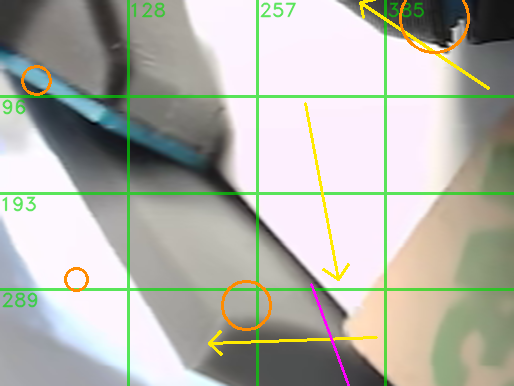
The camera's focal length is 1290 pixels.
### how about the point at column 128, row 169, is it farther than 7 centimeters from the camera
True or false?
True

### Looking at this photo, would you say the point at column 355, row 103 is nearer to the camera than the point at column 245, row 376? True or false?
False

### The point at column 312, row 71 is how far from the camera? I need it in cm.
15.3

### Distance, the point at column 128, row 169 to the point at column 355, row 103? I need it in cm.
2.7

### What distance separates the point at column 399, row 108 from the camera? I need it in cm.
13.6

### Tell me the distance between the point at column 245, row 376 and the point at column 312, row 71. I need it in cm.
4.7

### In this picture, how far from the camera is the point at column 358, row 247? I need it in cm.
13.1

